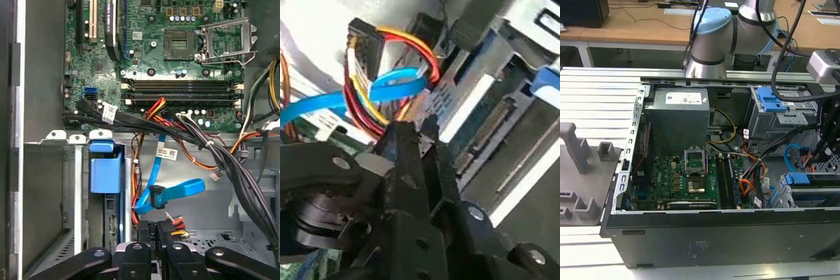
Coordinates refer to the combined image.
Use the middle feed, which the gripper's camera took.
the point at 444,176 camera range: 6 in
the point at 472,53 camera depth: 8 in
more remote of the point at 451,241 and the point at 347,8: the point at 347,8
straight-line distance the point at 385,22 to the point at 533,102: 6 in
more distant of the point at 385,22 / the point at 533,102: the point at 385,22
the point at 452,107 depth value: 7 in
